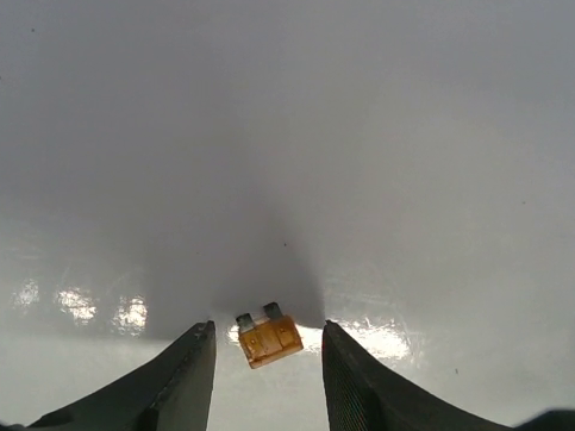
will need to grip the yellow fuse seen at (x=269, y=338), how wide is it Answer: 2 cm.
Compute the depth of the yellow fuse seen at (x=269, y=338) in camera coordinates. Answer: 15 cm.
